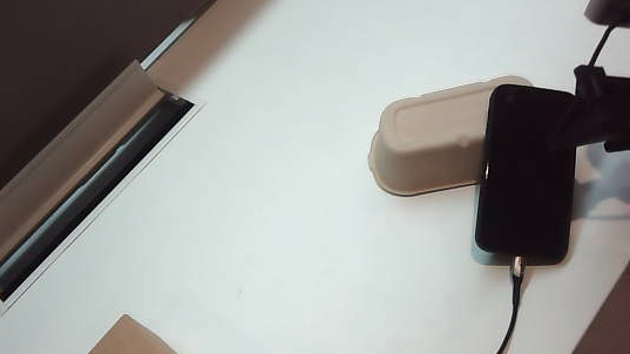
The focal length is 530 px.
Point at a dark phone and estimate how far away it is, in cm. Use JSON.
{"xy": [525, 211], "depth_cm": 48.8}
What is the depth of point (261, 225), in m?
0.622
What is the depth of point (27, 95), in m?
0.717
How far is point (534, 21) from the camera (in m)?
0.651
